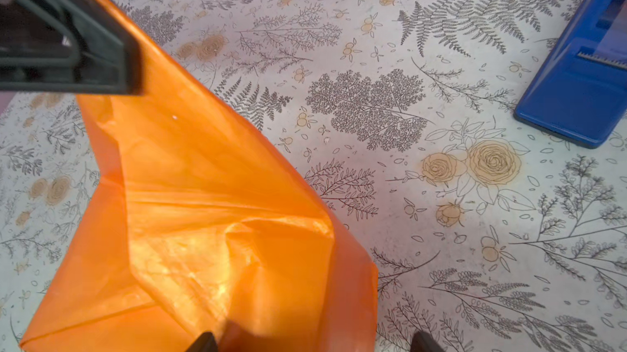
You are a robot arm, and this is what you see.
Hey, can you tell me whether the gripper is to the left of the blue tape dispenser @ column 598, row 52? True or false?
True

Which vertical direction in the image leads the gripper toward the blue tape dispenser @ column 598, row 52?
Up

